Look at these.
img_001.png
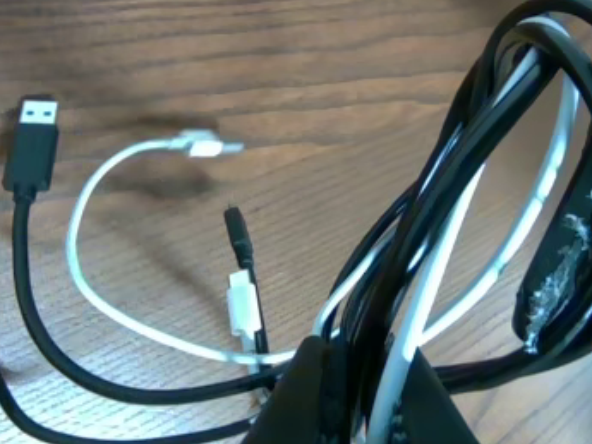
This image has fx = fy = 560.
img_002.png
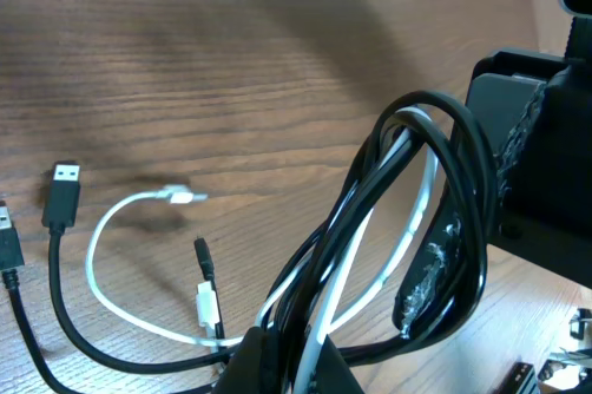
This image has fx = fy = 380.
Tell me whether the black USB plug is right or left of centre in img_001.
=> Left
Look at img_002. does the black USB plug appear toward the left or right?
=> Left
